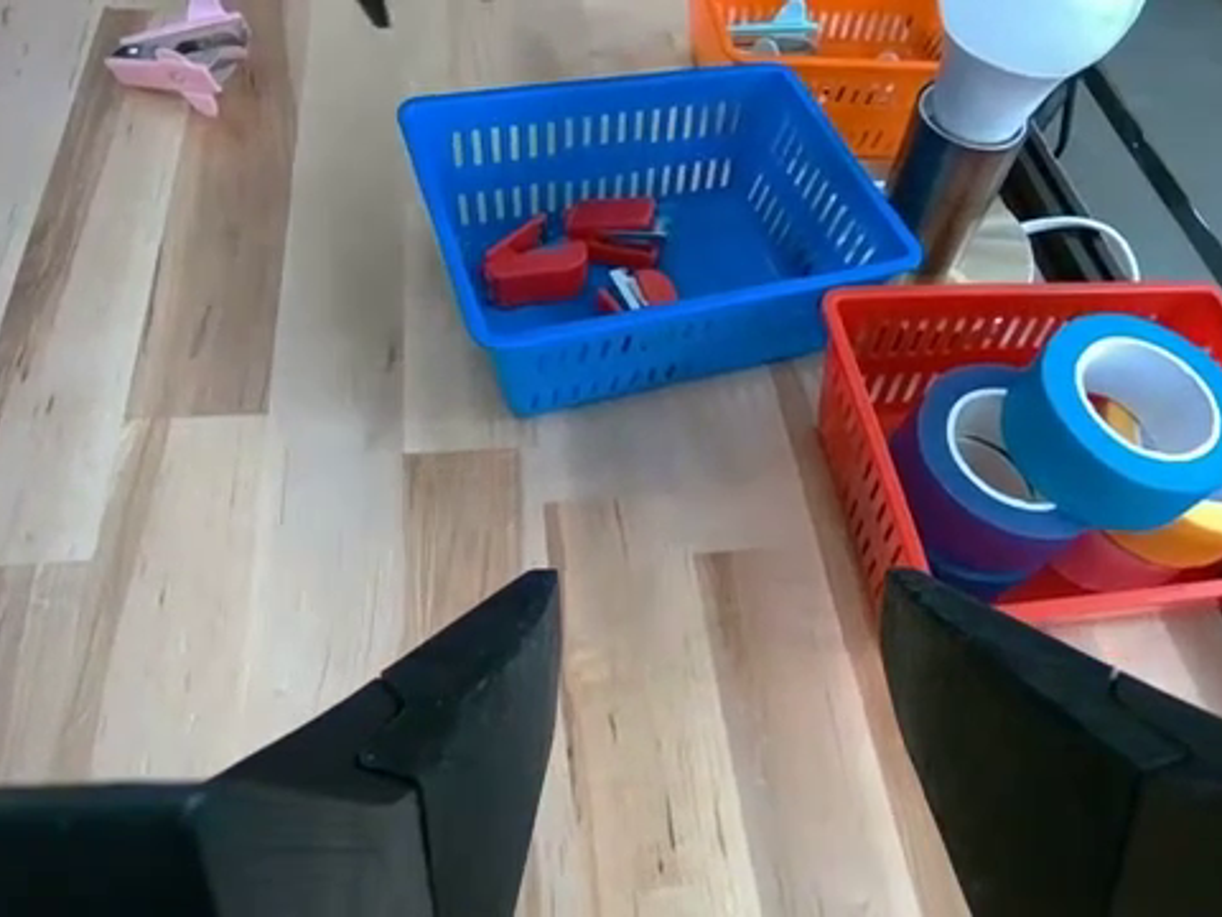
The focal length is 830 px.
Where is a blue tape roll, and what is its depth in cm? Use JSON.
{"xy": [1123, 485], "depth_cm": 21.7}
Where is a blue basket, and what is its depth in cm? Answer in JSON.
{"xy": [716, 141], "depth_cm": 33.9}
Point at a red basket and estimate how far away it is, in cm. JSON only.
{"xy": [907, 329], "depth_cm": 27.8}
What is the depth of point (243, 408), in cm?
27.4
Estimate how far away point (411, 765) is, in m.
0.06
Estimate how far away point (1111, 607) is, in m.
0.22
